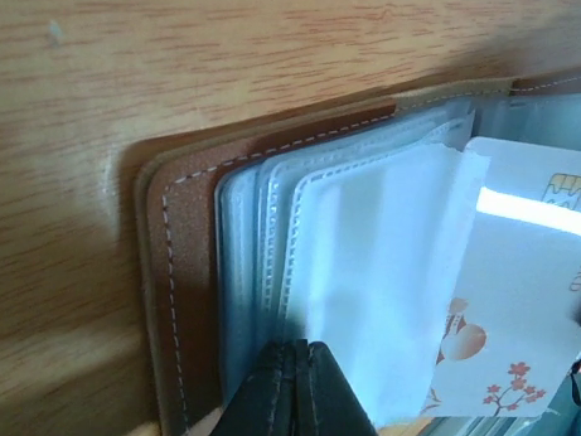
Side of the card holder seen at <175, 209> with respect to the end effector: left or right? left
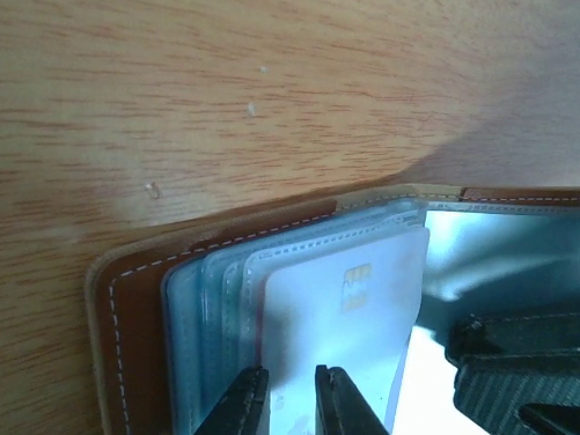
Side of the card holder seen at <124, 280> with respect to the end effector: left or right? left
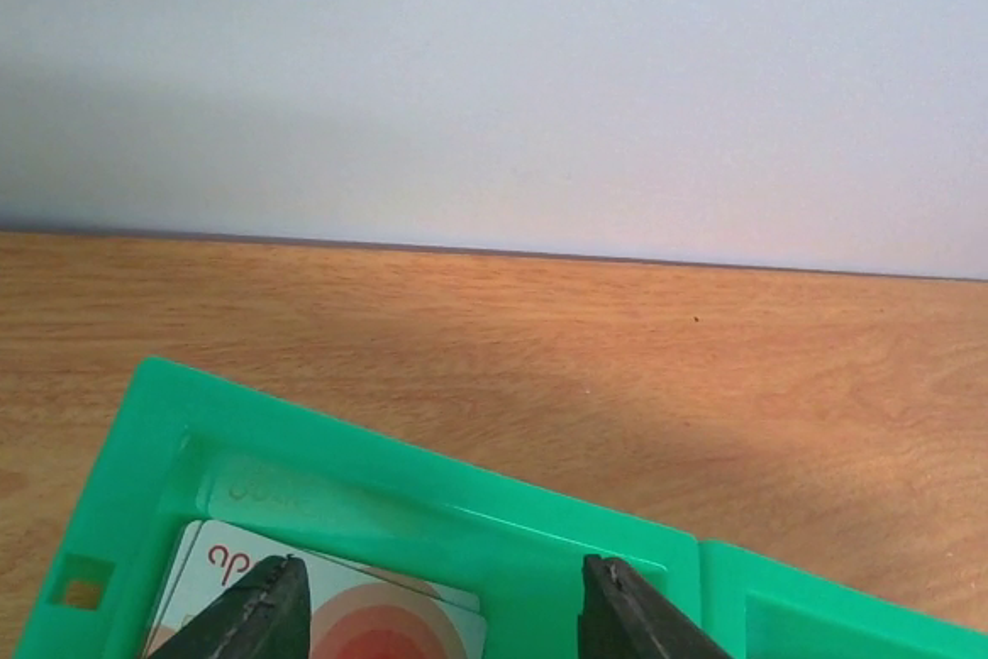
Side of the green plastic bin seen at <202, 448> with respect to the end effector: left or right? left
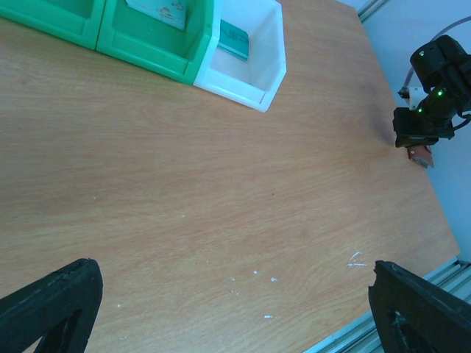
Side of the green bin seen at <175, 58> with respect to the end effector: left or right? left
